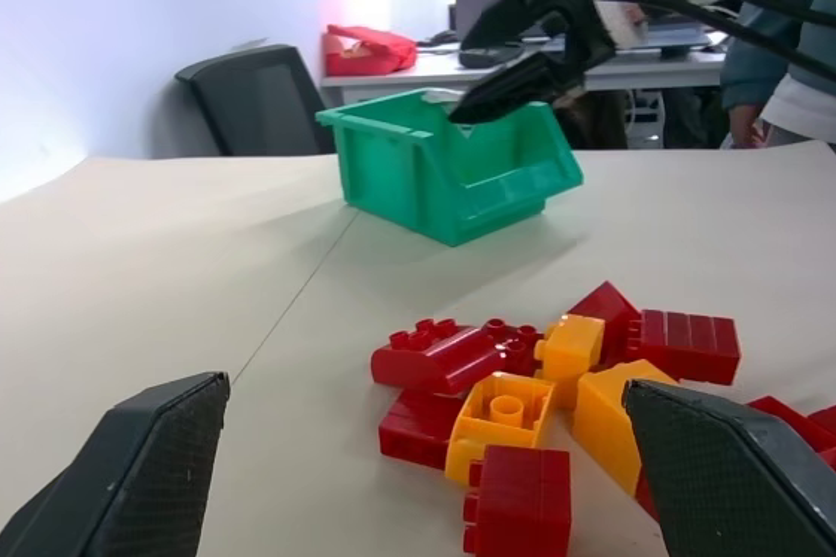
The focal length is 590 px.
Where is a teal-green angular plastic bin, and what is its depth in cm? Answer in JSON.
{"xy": [450, 182], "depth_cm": 46.4}
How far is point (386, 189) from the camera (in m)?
0.526
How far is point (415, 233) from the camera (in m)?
0.538
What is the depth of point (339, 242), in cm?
53.4
